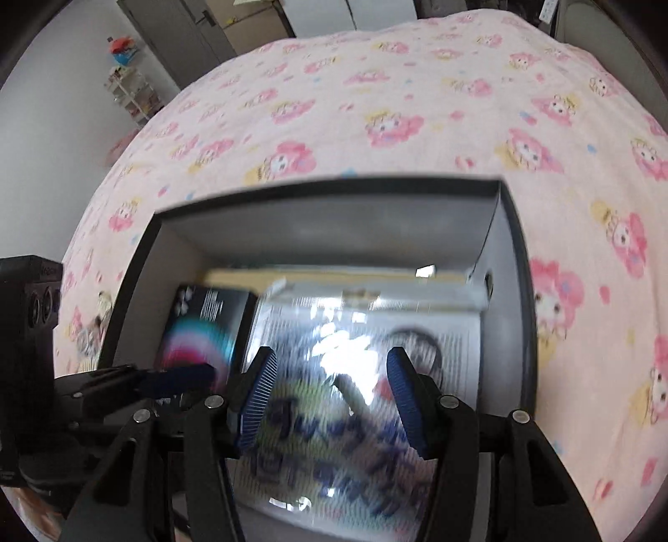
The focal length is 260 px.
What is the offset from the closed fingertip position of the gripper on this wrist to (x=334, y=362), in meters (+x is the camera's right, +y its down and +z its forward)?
(0.001, 0.015, 0.039)

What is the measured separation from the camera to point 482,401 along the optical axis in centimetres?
13.0

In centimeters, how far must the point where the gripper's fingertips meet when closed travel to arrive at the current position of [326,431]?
6.3

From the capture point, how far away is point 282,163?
0.315 metres

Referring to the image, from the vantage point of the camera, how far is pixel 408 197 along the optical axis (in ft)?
0.482

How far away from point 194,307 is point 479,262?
0.255 meters

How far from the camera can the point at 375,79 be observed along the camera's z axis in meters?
0.364

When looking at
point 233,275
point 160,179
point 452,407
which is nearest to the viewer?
point 452,407

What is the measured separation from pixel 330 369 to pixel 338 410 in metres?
0.029

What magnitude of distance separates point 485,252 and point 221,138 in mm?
490

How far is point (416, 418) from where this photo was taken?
2.95 inches

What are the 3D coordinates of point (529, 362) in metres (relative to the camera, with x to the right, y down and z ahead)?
(0.083, 0.033, 0.081)

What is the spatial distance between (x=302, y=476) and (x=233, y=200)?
20.8 cm

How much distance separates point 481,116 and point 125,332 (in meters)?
0.493

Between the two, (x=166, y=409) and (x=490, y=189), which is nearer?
(x=490, y=189)

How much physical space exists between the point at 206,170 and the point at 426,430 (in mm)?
464

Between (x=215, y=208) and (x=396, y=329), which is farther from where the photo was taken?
(x=215, y=208)

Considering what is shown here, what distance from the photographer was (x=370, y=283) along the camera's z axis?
0.650 feet

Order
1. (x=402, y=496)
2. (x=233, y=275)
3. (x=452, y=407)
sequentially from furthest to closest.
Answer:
(x=233, y=275), (x=402, y=496), (x=452, y=407)

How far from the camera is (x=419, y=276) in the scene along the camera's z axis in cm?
19.7

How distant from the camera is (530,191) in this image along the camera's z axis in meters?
0.196

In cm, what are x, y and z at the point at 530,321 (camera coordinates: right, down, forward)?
(8.7, 1.6, 8.7)

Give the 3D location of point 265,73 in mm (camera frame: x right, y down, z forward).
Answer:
(-188, -608, 533)

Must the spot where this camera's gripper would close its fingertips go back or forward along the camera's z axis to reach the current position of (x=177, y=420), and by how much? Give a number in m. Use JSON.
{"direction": "back", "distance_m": 0.059}

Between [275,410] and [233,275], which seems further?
[233,275]

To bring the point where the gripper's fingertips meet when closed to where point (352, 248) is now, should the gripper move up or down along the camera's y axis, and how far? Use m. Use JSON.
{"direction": "up", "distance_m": 0.067}

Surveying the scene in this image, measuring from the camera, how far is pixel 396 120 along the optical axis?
0.295 metres
